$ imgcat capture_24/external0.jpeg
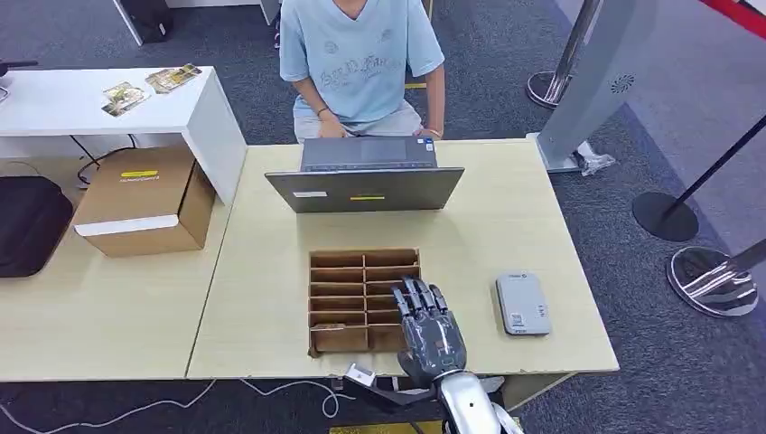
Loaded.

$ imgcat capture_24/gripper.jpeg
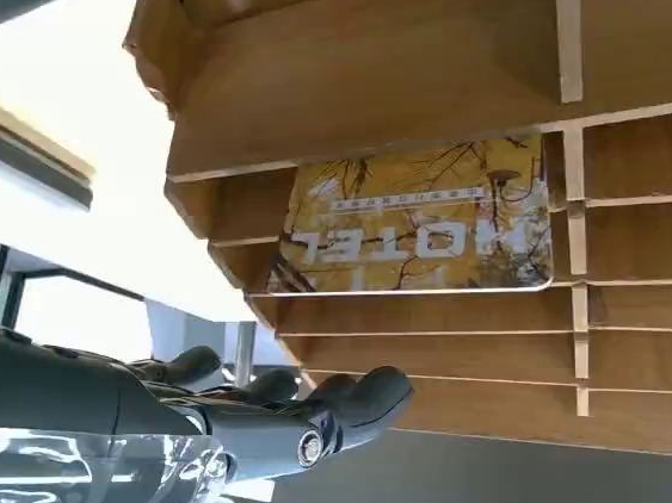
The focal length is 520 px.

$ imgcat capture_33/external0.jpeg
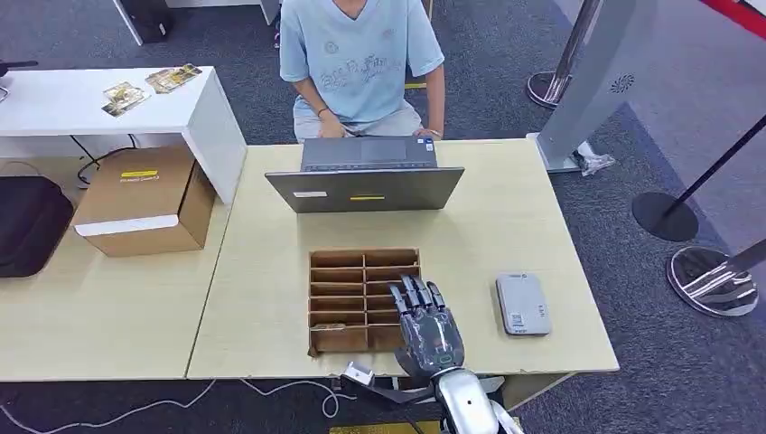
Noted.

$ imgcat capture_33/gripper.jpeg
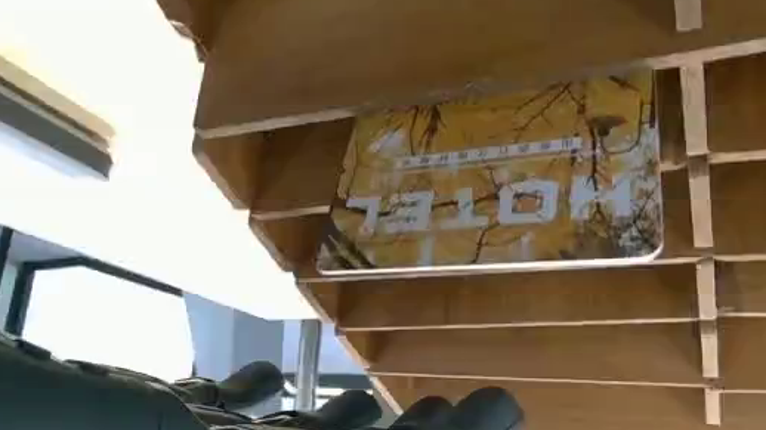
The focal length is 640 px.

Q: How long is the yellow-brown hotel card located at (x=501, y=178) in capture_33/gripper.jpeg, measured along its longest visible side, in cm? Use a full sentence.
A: The span of the yellow-brown hotel card located at (x=501, y=178) in capture_33/gripper.jpeg along its longest direction is 5.1 centimetres.
